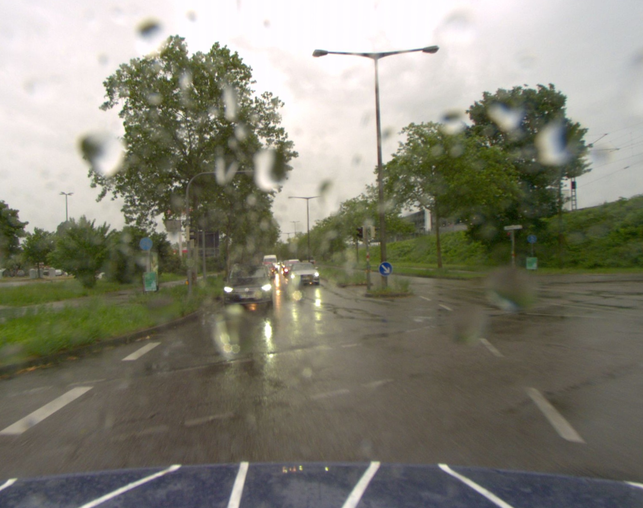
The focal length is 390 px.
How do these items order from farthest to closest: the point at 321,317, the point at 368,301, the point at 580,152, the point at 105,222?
the point at 580,152
the point at 105,222
the point at 368,301
the point at 321,317

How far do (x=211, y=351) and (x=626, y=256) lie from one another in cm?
3475

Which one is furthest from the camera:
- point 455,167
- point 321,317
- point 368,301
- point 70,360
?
point 455,167

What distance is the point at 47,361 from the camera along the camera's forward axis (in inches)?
228

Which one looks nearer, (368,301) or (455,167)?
(368,301)

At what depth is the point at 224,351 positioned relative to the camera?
23.6ft

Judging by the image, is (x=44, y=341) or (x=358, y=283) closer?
(x=44, y=341)

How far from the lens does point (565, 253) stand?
3868 cm

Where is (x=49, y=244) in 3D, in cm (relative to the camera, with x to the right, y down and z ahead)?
(-3815, -140, 4767)

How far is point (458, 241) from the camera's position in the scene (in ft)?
223

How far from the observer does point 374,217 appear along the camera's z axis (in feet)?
165

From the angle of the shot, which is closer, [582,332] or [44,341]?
[44,341]

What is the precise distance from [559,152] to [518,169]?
3.97 metres

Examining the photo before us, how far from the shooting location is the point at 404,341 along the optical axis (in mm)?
8527

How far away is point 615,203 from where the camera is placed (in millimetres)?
43288

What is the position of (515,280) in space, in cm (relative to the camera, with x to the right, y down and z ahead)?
(1162, 176, 2731)

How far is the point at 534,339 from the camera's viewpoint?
344 inches

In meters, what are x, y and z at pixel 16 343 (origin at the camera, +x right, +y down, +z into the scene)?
(-5.74, 1.68, 6.22)

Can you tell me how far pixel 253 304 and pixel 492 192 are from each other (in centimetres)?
2474

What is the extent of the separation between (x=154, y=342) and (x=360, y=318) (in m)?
5.79

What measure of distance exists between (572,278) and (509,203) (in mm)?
7858

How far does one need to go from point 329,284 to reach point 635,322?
55.4 ft

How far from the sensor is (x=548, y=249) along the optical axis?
4209cm
